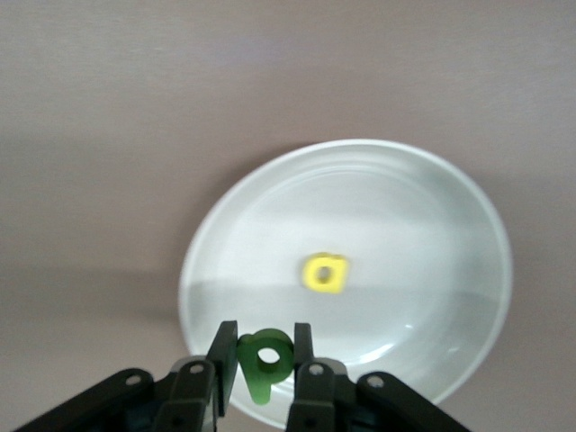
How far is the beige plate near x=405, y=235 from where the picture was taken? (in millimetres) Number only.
221

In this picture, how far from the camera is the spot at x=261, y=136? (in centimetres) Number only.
20.3

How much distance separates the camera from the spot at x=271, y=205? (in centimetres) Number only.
20.7

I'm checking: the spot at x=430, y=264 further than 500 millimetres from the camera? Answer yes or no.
no

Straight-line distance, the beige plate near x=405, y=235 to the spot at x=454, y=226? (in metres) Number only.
0.030

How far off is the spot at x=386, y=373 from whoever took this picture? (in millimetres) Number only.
112

